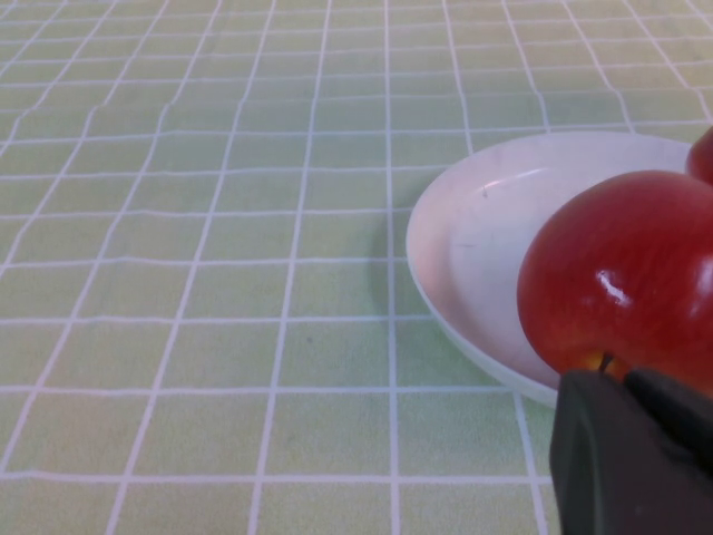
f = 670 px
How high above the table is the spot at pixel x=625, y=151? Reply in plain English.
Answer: Its height is 1.6 cm.
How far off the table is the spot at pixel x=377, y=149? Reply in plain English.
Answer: Its height is 0.0 cm.
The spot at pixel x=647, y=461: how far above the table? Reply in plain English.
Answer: Its height is 14.5 cm.
